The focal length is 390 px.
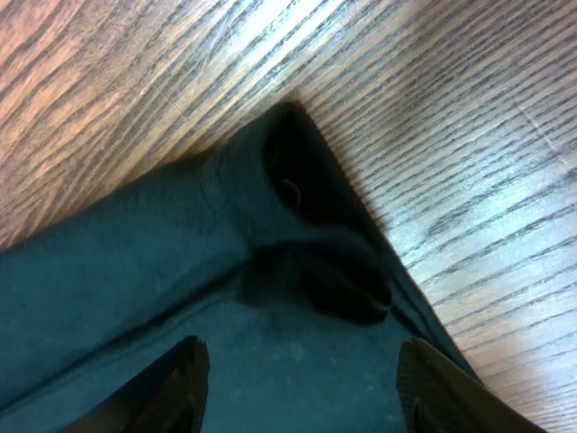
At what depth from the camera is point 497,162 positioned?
0.389 feet

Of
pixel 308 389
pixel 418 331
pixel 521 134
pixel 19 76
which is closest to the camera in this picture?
pixel 521 134

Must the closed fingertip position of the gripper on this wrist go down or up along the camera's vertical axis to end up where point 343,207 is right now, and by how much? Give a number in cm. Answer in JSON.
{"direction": "up", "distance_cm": 3.8}

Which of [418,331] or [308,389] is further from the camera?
[308,389]

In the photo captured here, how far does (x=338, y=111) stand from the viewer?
12.0 cm

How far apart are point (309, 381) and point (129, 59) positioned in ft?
0.516

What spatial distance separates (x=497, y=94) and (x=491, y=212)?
0.040m

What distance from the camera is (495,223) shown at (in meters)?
0.129

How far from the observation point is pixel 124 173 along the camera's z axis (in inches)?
5.87

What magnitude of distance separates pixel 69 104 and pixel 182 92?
4.3 centimetres

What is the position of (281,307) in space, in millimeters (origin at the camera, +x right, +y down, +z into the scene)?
(-3, 38, 166)

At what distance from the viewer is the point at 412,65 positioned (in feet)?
0.356

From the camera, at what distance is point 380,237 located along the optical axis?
5.55 inches

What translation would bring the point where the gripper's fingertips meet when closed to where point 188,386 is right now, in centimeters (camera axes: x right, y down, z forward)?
(-2.4, 0.2, -1.1)

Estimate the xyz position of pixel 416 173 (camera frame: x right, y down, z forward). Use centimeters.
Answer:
(4.2, -1.4, 12.6)

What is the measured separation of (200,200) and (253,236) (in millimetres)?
24

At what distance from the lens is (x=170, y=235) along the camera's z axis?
0.155 m

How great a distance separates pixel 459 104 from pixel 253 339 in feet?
0.427

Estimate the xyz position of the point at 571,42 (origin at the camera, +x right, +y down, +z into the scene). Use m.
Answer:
(0.074, -0.045, 0.098)

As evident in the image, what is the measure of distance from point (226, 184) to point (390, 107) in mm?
61

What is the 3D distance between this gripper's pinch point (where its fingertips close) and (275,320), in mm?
77

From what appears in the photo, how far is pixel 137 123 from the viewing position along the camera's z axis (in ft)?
0.448

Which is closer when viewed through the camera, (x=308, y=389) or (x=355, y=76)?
(x=355, y=76)

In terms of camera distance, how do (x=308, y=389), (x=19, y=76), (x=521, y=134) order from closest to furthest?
(x=521, y=134), (x=19, y=76), (x=308, y=389)

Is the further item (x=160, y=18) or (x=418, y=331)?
(x=418, y=331)

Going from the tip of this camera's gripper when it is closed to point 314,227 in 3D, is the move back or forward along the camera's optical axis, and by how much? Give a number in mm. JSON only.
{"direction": "forward", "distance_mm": 46}

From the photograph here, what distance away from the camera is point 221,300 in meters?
0.170
